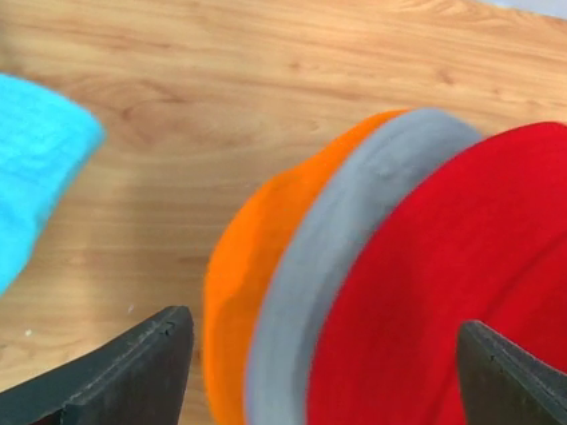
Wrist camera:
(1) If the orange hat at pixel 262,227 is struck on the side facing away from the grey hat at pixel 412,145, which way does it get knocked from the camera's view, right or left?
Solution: right
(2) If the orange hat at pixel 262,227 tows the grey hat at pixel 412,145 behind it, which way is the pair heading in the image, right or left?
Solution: left
